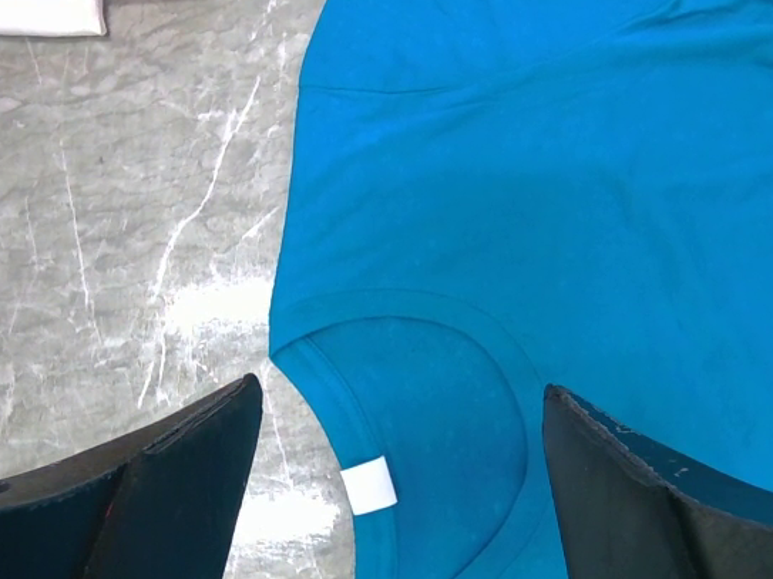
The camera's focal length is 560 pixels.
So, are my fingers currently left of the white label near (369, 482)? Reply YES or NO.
NO
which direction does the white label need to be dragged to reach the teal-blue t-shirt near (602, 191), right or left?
right
